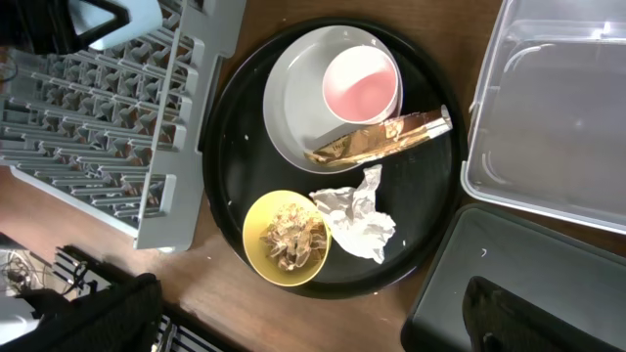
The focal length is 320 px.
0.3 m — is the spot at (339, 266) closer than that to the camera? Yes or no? no
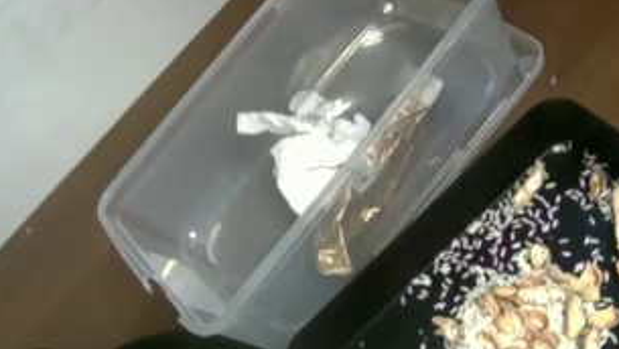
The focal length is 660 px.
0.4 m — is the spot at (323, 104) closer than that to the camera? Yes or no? no
